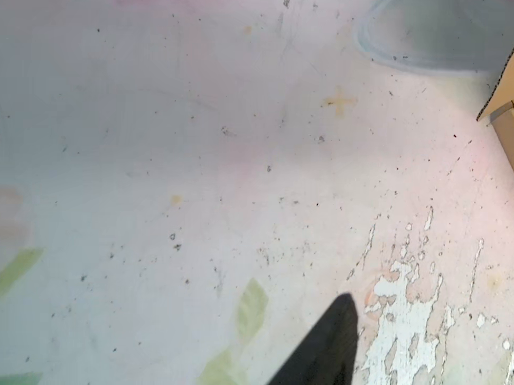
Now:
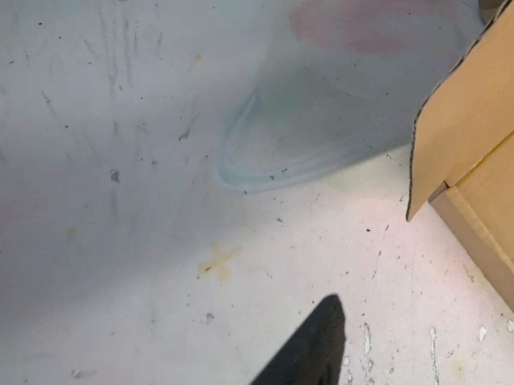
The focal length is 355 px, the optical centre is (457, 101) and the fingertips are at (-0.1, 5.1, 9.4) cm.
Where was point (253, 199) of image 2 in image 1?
[376, 68]
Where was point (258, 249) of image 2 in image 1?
[369, 107]
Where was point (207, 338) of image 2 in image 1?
[315, 154]
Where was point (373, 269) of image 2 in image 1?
[449, 168]
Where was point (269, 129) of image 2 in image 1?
[403, 19]
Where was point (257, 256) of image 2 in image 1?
[367, 113]
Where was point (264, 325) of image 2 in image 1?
[357, 165]
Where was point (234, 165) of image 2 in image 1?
[370, 35]
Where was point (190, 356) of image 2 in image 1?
[301, 160]
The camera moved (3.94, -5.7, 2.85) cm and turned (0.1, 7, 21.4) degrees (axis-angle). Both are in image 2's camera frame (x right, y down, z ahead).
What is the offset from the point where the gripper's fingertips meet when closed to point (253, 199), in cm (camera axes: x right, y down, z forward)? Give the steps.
Same point in image 1: (376, 68)
Lens distortion: small, but non-square pixels can throw off triangulation
Depth ≈ 25.1 cm
Right of the camera ≈ -14.3 cm
Down from the camera ≈ 6.4 cm
From the fingertips = (right, down, depth) - fingertips = (-14.3, 6.4, 25.1) - (-0.1, 5.1, 9.4) = (-14.2, 1.3, 15.7) cm
Between the fingers? no
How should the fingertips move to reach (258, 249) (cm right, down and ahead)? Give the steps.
Same point in image 1: (369, 107)
Lens distortion: small, but non-square pixels can throw off triangulation
Depth ≈ 24.0 cm
Right of the camera ≈ -13.4 cm
Down from the camera ≈ 9.3 cm
From the fingertips = (right, down, depth) - fingertips = (-13.4, 9.3, 24.0) - (-0.1, 5.1, 9.4) = (-13.3, 4.2, 14.6) cm
Between the fingers? no
